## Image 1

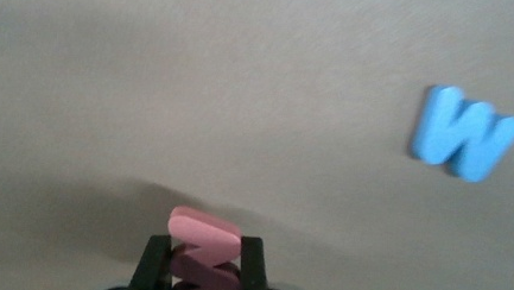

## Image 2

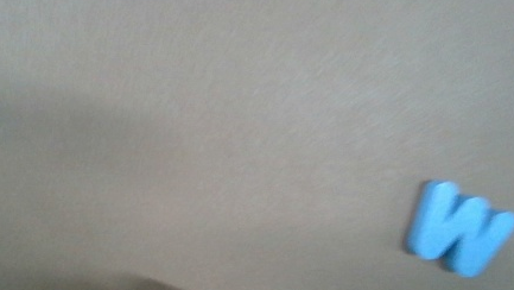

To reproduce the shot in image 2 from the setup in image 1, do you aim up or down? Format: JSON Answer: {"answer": "up"}
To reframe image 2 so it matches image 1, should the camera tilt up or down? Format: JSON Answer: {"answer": "down"}
